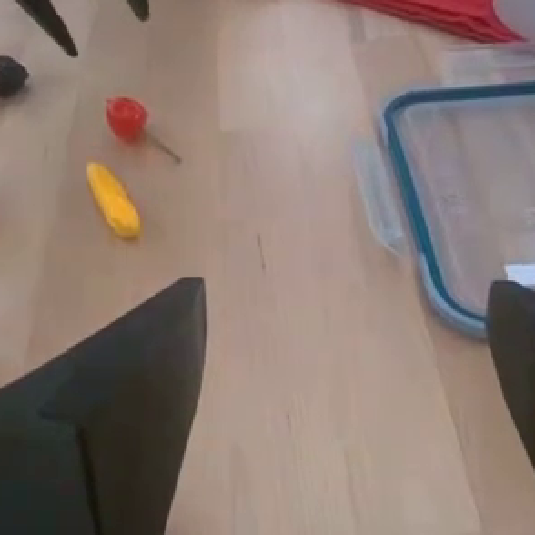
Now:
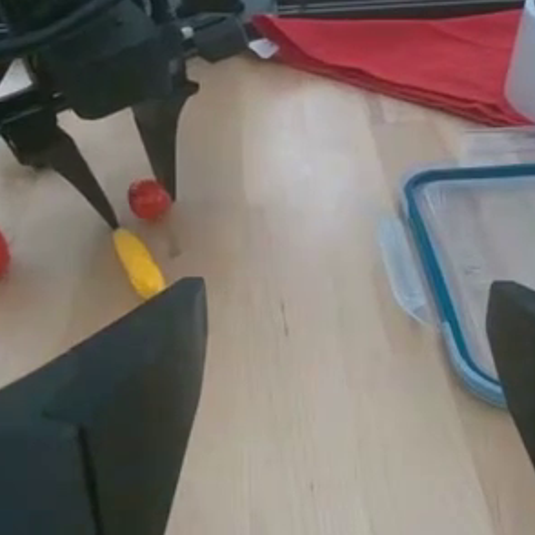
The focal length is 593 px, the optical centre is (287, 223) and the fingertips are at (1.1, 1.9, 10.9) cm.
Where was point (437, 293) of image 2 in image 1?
[415, 224]
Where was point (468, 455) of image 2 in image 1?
[441, 387]
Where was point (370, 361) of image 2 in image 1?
[346, 294]
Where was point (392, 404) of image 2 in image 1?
[367, 338]
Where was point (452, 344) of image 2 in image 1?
[427, 276]
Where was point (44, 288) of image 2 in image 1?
[17, 226]
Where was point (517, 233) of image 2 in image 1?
[498, 158]
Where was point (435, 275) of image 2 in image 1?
[413, 205]
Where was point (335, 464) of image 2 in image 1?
[311, 398]
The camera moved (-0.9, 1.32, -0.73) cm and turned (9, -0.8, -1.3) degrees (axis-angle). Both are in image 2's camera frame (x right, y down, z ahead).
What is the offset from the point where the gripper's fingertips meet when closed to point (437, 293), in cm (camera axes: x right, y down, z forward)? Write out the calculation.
In image 1: (415, 224)
Lens distortion: small
Corrected for the turn = (415, 224) rotated by (-9, 0.8, 1.3) degrees = (424, 321)
Shift in y = 321 - 293 = 28 px
Pixels from centre = 321 - 223 = 98 px
Depth = (focal length * move down - pixels from centre * move ahead) / shift = (593 * 1.32 - 98 * (-0.73)) / 28 = (782.76 - (-71.54)) / 28 = 854.3 / 28 = 30.5 cm
Right of the camera = (x - centre x) * depth / focal length = (437 - 287) * 30.5 / 593 = 7.7 cm
Down from the camera = (y - centre y) * depth / focal length = (293 - 223) * 30.5 / 593 = 3.6 cm
Offset = (right, down, depth) - fingertips = (7.7, 3.6, 30.5) - (1.1, 1.9, 10.9) = (6.6, 1.7, 19.6) cm
Between the fingers? no
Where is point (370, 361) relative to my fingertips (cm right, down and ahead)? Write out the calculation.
In image 1: (346, 294)
Lens distortion: small
Corrected for the turn = (346, 294) rotated by (-9, 0.8, 1.3) degrees = (354, 393)
Shift in y = 393 - 361 = 32 px
Pixels from centre = 393 - 223 = 170 px
Depth = (focal length * move down - pixels from centre * move ahead) / shift = (593 * 1.32 - 170 * (-0.73)) / 32 = (782.76 - (-124.1)) / 32 = 906.86 / 32 = 28.3 cm
Right of the camera = (x - centre x) * depth / focal length = (370 - 287) * 28.3 / 593 = 4.0 cm
Down from the camera = (y - centre y) * depth / focal length = (361 - 223) * 28.3 / 593 = 6.6 cm
Offset = (right, down, depth) - fingertips = (4.0, 6.6, 28.3) - (1.1, 1.9, 10.9) = (2.9, 4.7, 17.4) cm
Between the fingers? no
